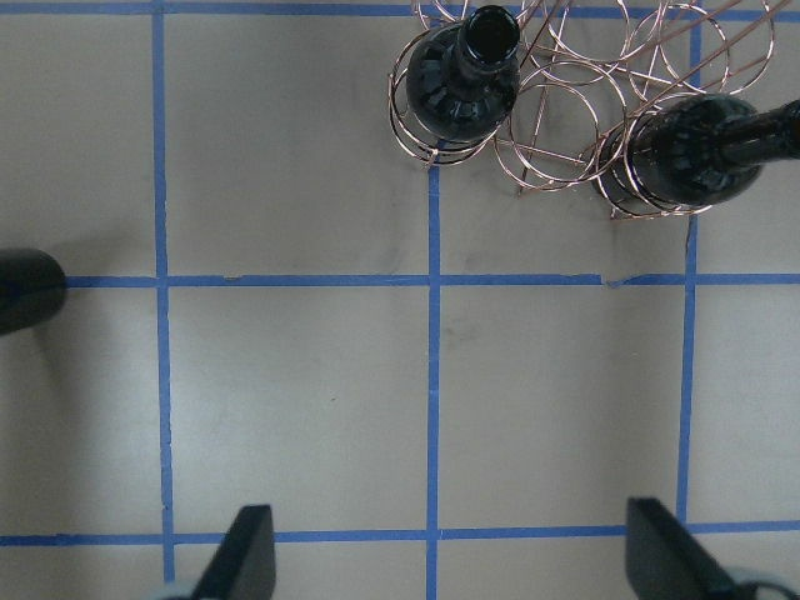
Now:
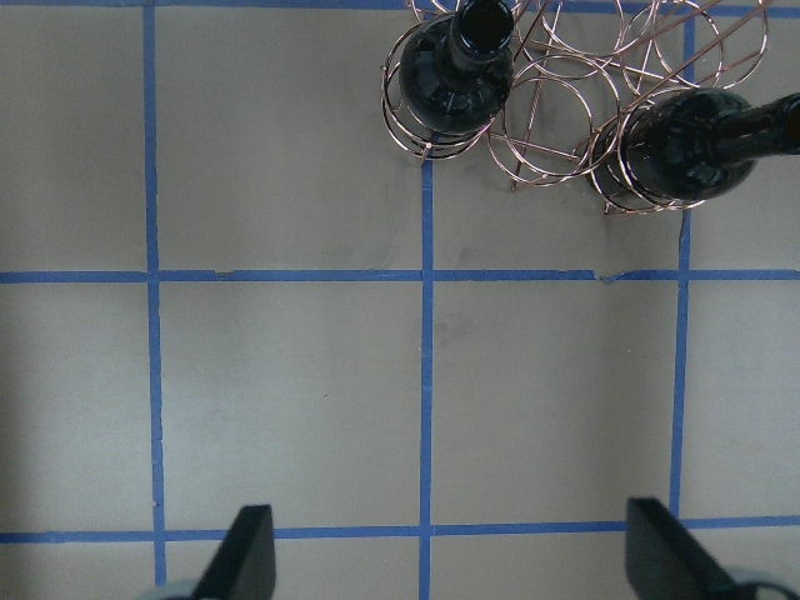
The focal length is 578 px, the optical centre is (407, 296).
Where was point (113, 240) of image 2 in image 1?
[122, 246]
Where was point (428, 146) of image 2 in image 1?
[434, 153]
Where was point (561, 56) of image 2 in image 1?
[568, 63]
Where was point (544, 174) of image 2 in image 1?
[550, 180]
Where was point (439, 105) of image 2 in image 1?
[445, 113]
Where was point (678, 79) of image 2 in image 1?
[684, 85]
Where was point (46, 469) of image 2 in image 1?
[57, 472]
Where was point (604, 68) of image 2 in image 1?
[610, 73]
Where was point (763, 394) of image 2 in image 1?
[770, 398]
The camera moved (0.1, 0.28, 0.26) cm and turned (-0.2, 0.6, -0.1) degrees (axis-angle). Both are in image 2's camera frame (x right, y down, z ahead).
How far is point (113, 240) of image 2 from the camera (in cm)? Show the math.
Match in image 1: (122, 246)
Lens distortion: small
Without the rotation = (122, 246) rotated by (0.2, -0.6, 0.1) degrees = (114, 243)
Disparity in y = 243 − 240 = 3 px, too small to triangulate
Depth ≈ 50.8 cm
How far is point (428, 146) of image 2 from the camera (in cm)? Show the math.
Match in image 1: (434, 153)
Lens distortion: small
Without the rotation = (434, 153) rotated by (0.2, -0.6, 0.1) degrees = (428, 151)
Disparity in y = 151 − 146 = 5 px, too small to triangulate
Depth ≈ 48.2 cm
